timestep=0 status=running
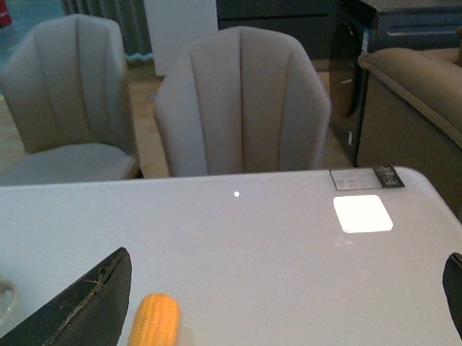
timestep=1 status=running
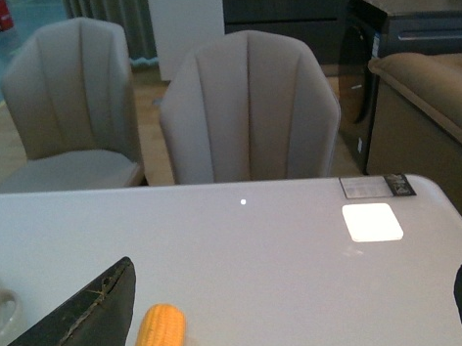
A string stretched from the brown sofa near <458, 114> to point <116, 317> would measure 127.2 centimetres.
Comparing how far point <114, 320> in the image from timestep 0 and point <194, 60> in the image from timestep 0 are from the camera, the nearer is point <114, 320> in the image from timestep 0.
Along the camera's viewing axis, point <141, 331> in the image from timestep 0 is 42.0 centimetres out.
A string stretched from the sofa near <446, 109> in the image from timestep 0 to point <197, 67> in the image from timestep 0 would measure 76.3 centimetres.
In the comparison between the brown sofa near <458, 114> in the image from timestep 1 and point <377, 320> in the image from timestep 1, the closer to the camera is point <377, 320> in the image from timestep 1.
